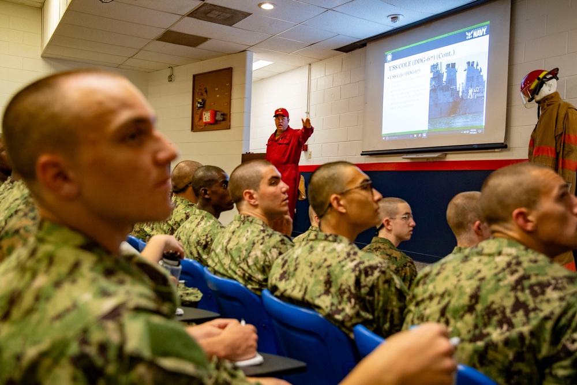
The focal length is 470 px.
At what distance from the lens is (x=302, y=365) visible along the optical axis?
1104 mm

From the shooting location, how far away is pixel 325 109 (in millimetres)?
6738

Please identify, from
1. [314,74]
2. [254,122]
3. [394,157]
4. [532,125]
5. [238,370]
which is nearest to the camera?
[238,370]

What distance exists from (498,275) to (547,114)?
3053mm

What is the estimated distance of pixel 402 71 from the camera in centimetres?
557

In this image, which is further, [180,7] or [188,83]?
[188,83]

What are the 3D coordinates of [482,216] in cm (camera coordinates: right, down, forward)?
(63, 8, 151)

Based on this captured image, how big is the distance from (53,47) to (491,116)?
5.89 meters

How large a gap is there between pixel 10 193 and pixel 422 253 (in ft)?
14.7

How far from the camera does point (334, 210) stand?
1.96 m

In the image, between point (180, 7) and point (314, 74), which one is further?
point (314, 74)

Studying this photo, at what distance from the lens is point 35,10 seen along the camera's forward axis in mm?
6887

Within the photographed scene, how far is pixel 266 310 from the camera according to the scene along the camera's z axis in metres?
1.85

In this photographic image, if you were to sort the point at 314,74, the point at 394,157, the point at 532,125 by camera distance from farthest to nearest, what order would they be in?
the point at 314,74
the point at 394,157
the point at 532,125

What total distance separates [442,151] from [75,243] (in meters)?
4.93

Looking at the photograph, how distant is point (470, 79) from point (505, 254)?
4.00 meters

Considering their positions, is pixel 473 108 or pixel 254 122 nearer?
pixel 473 108

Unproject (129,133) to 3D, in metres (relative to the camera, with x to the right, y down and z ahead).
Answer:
(-0.22, -0.08, 0.65)

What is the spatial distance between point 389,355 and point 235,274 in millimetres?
1677

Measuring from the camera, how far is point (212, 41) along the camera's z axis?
6.16 metres

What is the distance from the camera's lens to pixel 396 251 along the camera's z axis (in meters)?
2.73

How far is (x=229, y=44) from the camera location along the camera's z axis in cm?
628

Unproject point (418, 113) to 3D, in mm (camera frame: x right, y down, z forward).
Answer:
(1480, -897, 5363)
